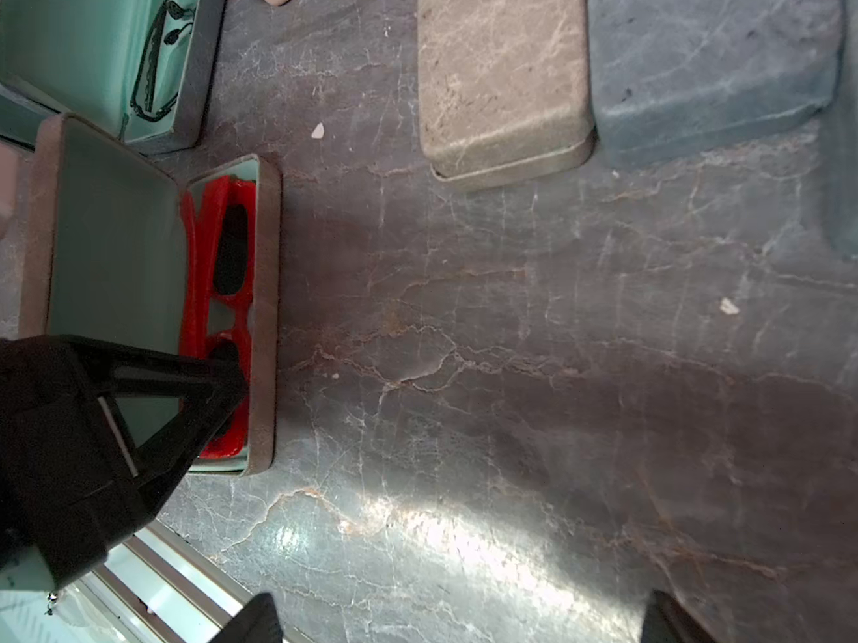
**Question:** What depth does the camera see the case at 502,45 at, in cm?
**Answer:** 16.0 cm

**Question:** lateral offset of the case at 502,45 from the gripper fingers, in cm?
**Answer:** Right: 1.5 cm

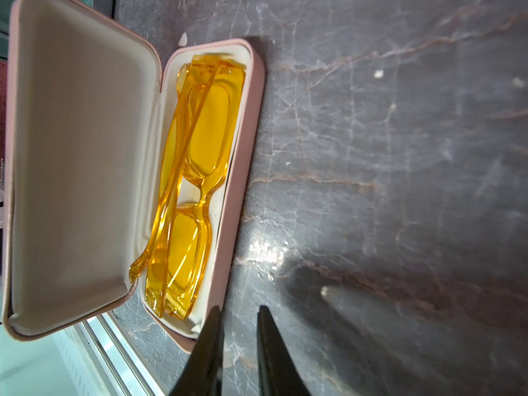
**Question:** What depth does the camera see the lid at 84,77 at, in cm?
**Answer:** 11.1 cm

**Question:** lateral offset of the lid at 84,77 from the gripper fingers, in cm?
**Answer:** Left: 7.8 cm

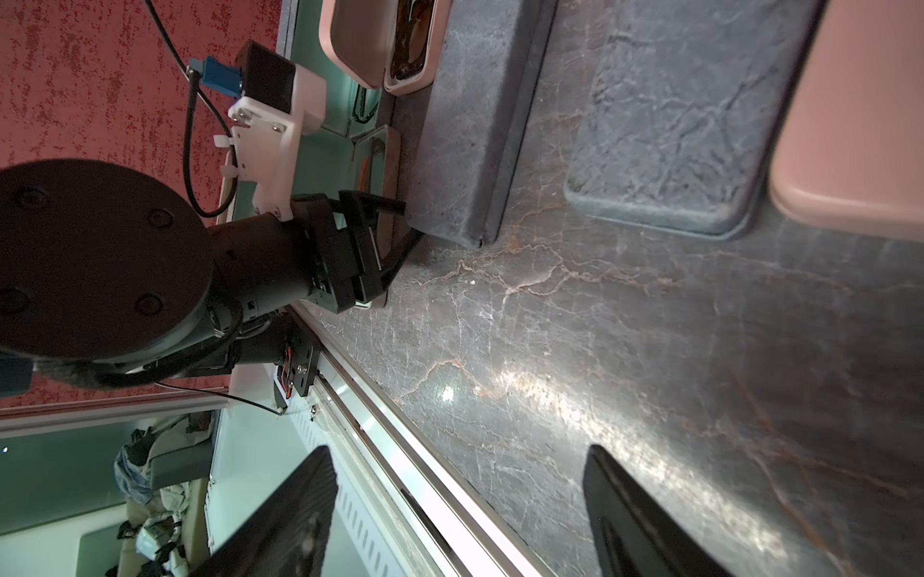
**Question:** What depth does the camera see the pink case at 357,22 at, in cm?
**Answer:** 27.4 cm

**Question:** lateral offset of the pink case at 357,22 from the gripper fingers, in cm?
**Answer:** Left: 8.6 cm

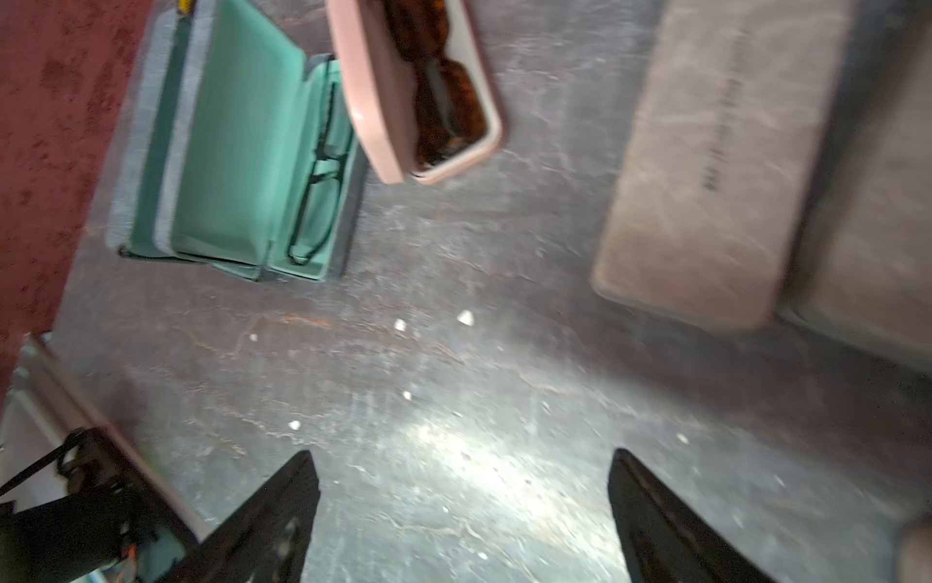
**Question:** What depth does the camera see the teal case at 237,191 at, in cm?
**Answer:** 23.2 cm

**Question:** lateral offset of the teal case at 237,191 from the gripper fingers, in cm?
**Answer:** Left: 16.0 cm

